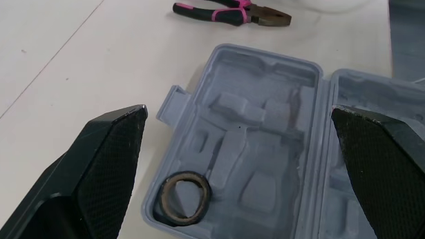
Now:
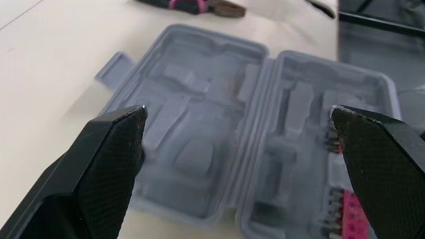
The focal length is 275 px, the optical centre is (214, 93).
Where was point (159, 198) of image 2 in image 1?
out of view
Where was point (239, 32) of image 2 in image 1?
[287, 45]
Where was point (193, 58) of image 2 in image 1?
[244, 80]
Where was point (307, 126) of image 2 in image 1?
hidden
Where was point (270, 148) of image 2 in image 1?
[333, 183]
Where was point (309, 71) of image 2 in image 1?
[366, 90]
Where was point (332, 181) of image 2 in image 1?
hidden
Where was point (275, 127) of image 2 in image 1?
[336, 159]
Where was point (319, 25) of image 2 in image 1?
[370, 30]
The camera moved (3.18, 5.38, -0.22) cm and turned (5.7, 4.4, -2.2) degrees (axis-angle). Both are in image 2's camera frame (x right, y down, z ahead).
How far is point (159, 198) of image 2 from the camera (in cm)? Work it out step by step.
Match in image 1: out of view, so can't triangulate
Estimated depth ≈ 19.0 cm
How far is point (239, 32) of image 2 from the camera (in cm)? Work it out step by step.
Match in image 1: (287, 45)
Lens distortion: small
With the camera's turn undone = (287, 45) rotated by (-5.7, -4.4, 2.2) degrees = (265, 76)
Parallax in y = 76 − 32 = 44 px
Pixels from centre = 76 − 93 = -17 px
Depth = (focal length × move down − pixels from centre × move ahead) / parallax = (275 × 5.38 − (-17) × (-0.22)) / 44 = (1479.5 − 3.74) / 44 = 1475.76 / 44 = 33.5 cm
